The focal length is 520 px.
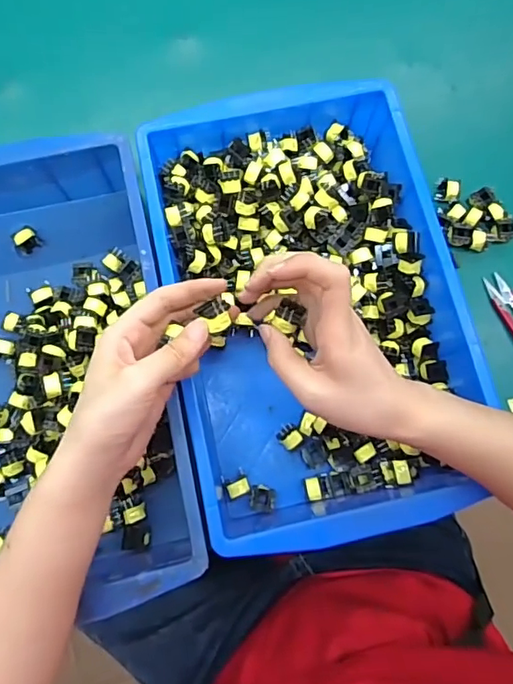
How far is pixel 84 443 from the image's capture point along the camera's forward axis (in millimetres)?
304

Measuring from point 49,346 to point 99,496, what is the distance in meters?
0.149

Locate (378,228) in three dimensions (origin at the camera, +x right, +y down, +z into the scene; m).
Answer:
(0.106, -0.099, 0.440)

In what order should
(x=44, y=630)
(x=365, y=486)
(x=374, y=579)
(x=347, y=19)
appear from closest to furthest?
(x=44, y=630)
(x=365, y=486)
(x=374, y=579)
(x=347, y=19)

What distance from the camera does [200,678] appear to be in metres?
0.574

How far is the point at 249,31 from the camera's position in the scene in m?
0.683

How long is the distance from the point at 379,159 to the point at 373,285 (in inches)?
5.16

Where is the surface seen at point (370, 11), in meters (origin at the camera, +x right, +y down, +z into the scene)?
(0.144, -0.419, 0.621)

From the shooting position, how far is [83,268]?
466mm

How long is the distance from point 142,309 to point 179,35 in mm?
541

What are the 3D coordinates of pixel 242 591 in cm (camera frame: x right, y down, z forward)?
(-1.5, 26.1, 57.2)

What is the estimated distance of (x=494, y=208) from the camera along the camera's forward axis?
495 millimetres

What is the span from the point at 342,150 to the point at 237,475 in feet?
1.011

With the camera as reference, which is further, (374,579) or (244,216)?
(374,579)

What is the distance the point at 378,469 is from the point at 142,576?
0.646 feet

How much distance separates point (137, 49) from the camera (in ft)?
2.265

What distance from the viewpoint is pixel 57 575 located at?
32.7cm

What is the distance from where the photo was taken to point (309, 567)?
579mm

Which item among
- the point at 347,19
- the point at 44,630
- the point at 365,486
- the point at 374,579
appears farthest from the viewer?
the point at 347,19

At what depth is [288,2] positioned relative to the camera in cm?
65.9

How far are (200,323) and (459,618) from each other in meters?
0.400

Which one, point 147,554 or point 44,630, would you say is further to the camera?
point 147,554
